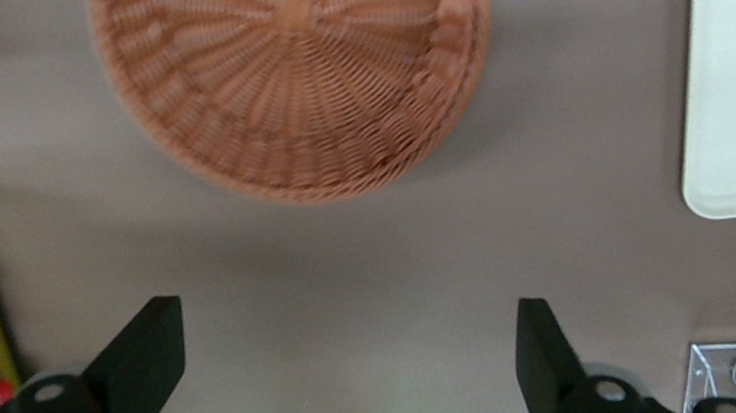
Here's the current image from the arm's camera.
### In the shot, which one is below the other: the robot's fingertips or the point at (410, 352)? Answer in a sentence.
The point at (410, 352) appears below the robot's fingertips in the shot.

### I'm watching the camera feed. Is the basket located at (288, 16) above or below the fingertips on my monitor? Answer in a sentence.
In the picture, the basket located at (288, 16) is above the fingertips.

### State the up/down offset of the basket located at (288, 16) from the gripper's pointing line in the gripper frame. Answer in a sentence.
On the wrist cam picture, the basket located at (288, 16) is away from where the fingers aim, vertically, by 8.9 cm up.

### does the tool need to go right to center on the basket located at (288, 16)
No

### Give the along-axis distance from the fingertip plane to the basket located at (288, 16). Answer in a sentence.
Along the tool axis, the basket located at (288, 16) sits beyond the tool tip by 31.0 cm.

